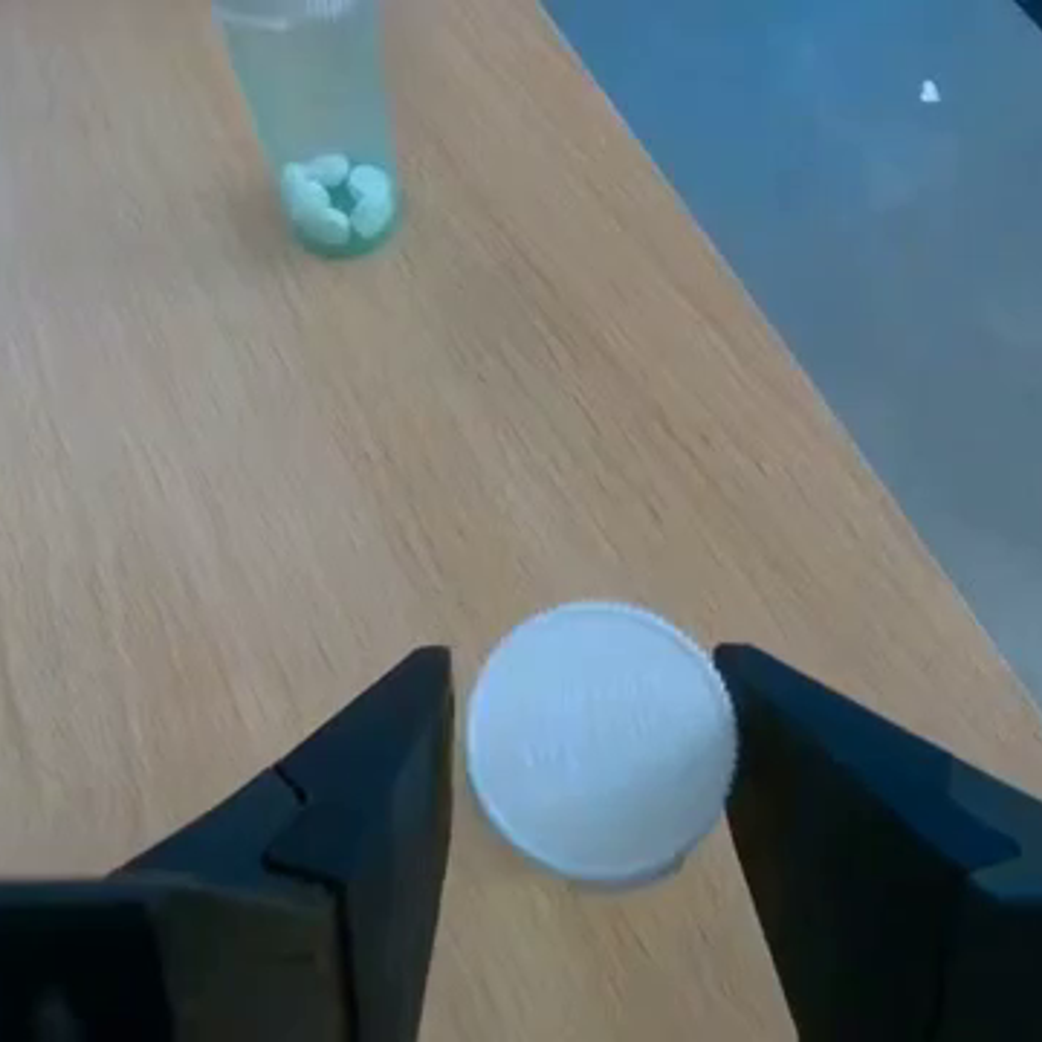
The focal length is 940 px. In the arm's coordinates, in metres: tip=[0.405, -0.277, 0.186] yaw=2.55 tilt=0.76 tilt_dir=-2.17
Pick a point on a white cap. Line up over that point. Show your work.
White cap: pixel (600, 736)
Going straight down, the gripper lands at: (599, 681)
Offset right in the picture ≈ -0.002 m
Offset up in the picture ≈ -0.010 m
Picture right, in the arm's axes = (cos(yaw), sin(yaw)) = (cos(2.55), sin(2.55)) = (-0.830, 0.558)
Picture up, in the arm's axes = (-sin(yaw), cos(yaw)) = (-0.558, -0.830)
Move = offset right × picture right + offset up × picture up = -0.002 × (-0.830, 0.558) + (-0.010) × (-0.558, -0.830) = (0.007, 0.007) m
New position = tip + move = (0.405, -0.277) + (0.007, 0.007) = (0.412, -0.270) m
Length of the move = √(0.007² + 0.007²) = 0.010 m
Already lined up (within 0.02 m)? 0.010 < 0.02, so yes
